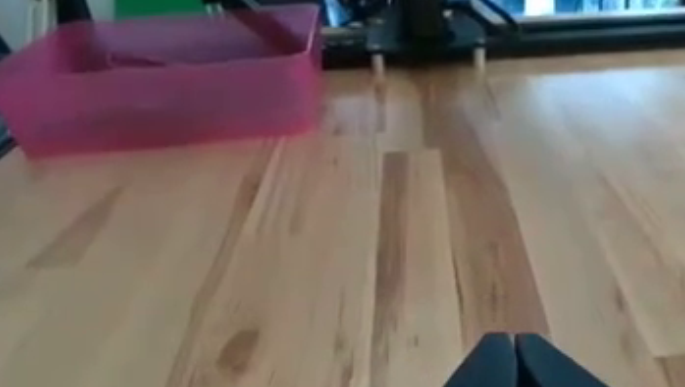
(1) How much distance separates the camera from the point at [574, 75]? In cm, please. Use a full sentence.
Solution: The point at [574, 75] sits 61.5 cm from the camera.
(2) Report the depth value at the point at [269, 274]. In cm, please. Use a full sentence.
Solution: The estimated depth of the point at [269, 274] from the camera is 37.7 cm.
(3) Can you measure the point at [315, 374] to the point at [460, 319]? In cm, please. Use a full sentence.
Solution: The estimated distance from the point at [460, 319] to the point at [315, 374] is 7.7 cm.
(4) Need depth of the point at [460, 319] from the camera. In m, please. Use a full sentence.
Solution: The point at [460, 319] has a depth from the camera of 0.316 m.
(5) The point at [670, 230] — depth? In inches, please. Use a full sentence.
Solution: Relative to the camera, the point at [670, 230] sits at a depth of 14.1 in.
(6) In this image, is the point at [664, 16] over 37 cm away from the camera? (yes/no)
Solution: Yes.
